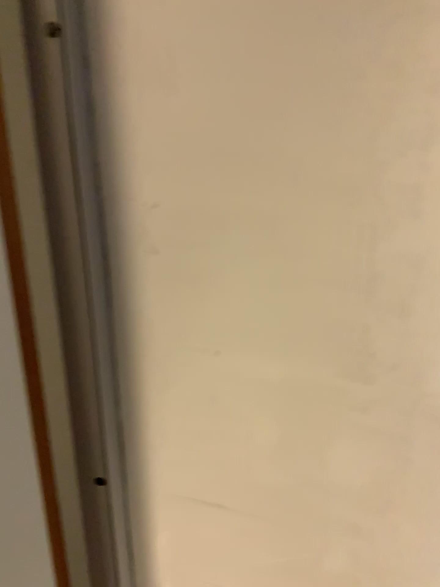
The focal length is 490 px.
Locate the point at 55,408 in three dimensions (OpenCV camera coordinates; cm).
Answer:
(-28, 21, 84)

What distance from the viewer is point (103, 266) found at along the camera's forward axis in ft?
1.89

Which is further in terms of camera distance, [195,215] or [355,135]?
[195,215]

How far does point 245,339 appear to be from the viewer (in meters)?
0.58

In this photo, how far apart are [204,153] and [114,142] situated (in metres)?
0.10

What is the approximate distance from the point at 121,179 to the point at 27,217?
0.25 metres

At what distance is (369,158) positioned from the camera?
1.64 feet

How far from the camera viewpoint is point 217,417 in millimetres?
622

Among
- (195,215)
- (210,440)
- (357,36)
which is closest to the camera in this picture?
(357,36)

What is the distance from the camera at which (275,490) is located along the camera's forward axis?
2.11 ft

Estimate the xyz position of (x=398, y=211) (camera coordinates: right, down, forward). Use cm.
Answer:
(19, -8, 51)

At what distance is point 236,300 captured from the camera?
22.6 inches

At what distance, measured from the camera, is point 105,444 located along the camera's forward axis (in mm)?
633

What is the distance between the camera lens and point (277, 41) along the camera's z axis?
0.48 metres

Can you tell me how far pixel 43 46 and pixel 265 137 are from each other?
0.84 ft

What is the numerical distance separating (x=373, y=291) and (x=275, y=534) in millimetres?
366

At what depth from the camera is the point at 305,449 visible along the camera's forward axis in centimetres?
62

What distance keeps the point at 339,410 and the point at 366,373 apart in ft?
0.19

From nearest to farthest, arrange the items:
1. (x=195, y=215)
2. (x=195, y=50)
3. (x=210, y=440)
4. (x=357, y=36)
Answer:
(x=357, y=36)
(x=195, y=50)
(x=195, y=215)
(x=210, y=440)

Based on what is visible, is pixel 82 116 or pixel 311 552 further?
pixel 311 552

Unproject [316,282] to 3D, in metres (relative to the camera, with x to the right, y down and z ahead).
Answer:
(0.11, -0.01, 0.55)

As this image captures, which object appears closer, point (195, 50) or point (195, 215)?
point (195, 50)

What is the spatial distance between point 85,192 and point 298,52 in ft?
0.88
